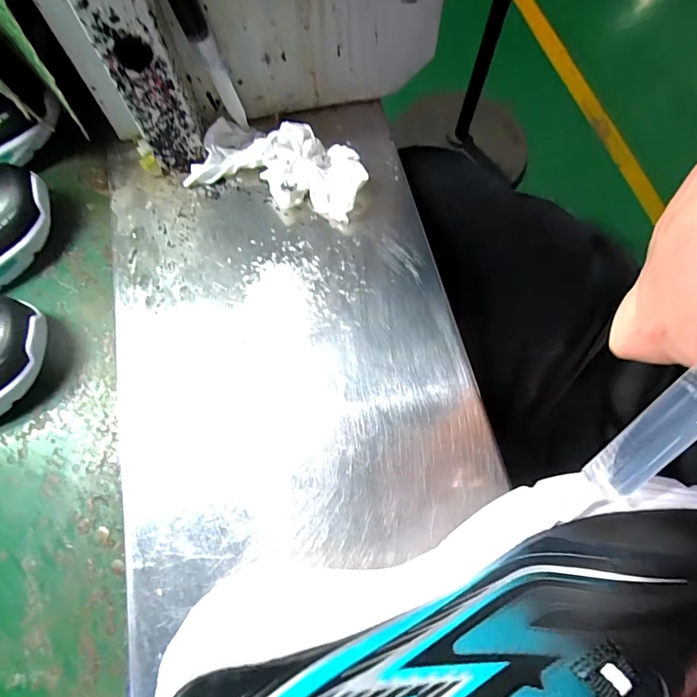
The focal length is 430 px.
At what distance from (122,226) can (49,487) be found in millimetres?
194

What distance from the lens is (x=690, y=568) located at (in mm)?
151

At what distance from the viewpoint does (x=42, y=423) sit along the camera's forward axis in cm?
30.3

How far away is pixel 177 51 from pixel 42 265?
19.5cm

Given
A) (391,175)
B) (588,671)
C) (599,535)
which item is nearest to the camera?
(588,671)

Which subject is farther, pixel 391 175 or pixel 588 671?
pixel 391 175

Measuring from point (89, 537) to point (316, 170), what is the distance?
0.994ft

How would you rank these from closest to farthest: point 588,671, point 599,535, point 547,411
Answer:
point 588,671 → point 599,535 → point 547,411

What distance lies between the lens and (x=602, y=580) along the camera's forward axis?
0.497 ft

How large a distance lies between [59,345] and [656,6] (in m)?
2.64

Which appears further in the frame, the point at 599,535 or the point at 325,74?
the point at 325,74

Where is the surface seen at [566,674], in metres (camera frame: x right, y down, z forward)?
(0.068, 0.102, 0.132)

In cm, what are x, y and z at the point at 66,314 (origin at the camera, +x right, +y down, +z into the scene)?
(-21.8, -2.6, 32.9)

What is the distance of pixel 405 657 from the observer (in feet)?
0.49

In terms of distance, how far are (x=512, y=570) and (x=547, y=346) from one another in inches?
11.15

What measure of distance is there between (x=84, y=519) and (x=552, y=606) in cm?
28.4

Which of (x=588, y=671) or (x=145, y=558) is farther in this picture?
(x=145, y=558)

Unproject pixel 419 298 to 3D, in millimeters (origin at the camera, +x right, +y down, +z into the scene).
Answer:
(52, -36, 310)

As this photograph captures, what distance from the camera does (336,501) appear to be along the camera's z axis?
0.858 ft

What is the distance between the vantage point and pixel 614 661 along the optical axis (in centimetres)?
13.4

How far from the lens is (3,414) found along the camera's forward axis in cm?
30.0

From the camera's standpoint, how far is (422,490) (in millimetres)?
265

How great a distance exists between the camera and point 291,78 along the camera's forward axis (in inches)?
13.13
